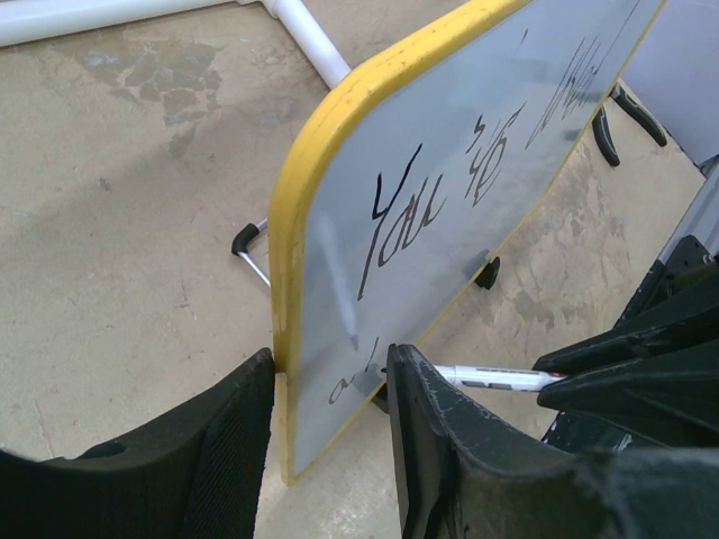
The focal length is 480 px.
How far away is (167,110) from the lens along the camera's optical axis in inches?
14.71

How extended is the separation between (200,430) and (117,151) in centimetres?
32.2

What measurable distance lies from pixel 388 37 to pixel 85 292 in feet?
1.24

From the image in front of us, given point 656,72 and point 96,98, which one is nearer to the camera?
point 96,98

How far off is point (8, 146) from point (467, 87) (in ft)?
1.08

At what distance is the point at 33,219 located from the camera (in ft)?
1.02

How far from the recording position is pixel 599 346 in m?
0.23

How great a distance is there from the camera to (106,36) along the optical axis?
0.38 meters

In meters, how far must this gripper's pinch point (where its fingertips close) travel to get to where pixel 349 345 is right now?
0.04

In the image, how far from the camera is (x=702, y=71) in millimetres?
632

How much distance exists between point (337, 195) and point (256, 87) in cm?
35.4

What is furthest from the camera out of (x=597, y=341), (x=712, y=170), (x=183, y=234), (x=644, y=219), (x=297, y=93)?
(x=712, y=170)

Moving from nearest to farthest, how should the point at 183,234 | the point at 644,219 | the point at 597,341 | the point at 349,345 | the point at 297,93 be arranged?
1. the point at 349,345
2. the point at 597,341
3. the point at 183,234
4. the point at 297,93
5. the point at 644,219

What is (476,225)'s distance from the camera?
0.26 meters

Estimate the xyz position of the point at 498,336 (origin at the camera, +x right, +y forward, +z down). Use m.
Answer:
(0.122, 0.422, 0.059)

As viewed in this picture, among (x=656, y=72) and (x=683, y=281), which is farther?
(x=656, y=72)

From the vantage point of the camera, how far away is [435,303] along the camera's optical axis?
311 millimetres

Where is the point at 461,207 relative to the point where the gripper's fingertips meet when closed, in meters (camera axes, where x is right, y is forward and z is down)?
(0.048, 0.048, -0.051)

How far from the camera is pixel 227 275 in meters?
0.35

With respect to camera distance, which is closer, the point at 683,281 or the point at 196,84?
the point at 196,84

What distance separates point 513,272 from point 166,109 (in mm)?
330

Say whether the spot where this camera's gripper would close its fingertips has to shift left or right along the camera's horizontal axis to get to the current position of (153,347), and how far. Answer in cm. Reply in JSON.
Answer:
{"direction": "left", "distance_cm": 12.7}

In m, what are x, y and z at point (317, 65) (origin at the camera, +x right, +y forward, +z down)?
(-0.037, 0.430, -0.181)

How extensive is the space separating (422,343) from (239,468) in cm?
29.6

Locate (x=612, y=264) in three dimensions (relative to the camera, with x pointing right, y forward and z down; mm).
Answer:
(272, 513, -5)

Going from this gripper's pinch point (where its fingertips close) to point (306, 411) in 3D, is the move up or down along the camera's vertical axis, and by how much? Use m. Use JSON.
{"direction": "down", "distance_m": 0.032}

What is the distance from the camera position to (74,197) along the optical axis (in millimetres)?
325
